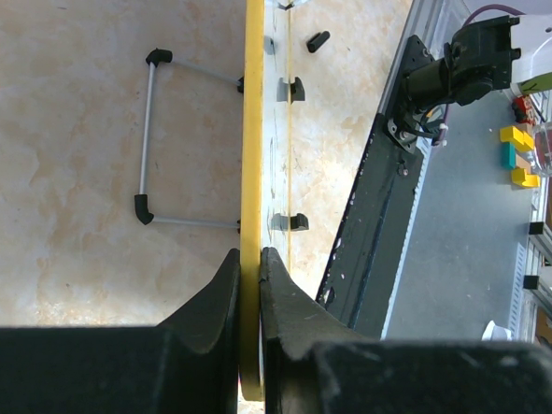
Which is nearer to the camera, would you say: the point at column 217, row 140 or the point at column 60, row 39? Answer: Of the point at column 217, row 140 and the point at column 60, row 39, the one in front from the camera's view is the point at column 60, row 39.
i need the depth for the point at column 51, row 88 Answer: From the look of it, the point at column 51, row 88 is 29.8 cm from the camera.
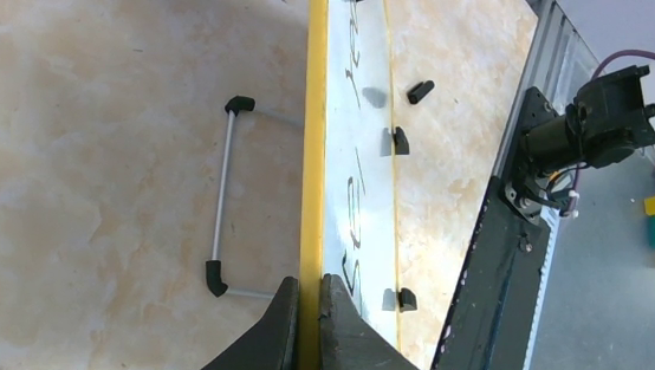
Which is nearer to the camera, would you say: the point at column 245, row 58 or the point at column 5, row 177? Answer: Of the point at column 245, row 58 and the point at column 5, row 177, the one in front from the camera's view is the point at column 5, row 177.
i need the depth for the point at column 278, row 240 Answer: From the look of it, the point at column 278, row 240 is 39.7 cm from the camera.
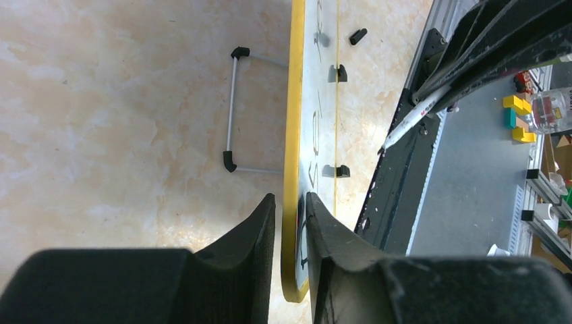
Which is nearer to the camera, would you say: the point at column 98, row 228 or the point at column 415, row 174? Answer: Of the point at column 98, row 228 and the point at column 415, row 174, the one in front from the camera's view is the point at column 98, row 228.
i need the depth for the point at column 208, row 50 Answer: From the look of it, the point at column 208, row 50 is 35.0 cm from the camera.
